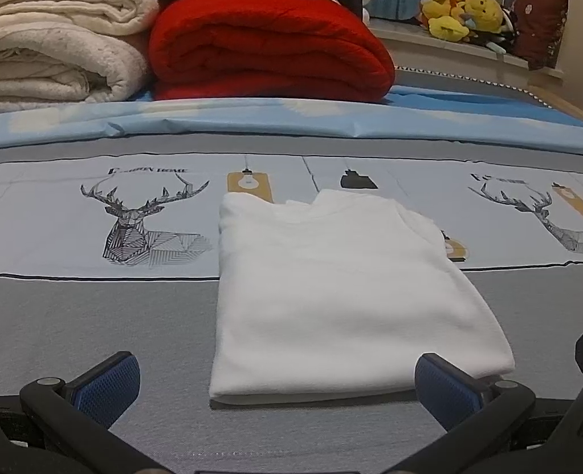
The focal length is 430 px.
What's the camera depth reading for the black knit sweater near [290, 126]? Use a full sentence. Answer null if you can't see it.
null
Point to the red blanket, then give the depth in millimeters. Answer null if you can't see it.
[268, 43], 872 mm
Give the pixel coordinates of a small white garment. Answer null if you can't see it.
[342, 295]
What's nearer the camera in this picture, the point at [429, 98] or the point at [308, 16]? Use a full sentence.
Between the point at [429, 98] and the point at [308, 16], the one closer to the camera is the point at [308, 16].
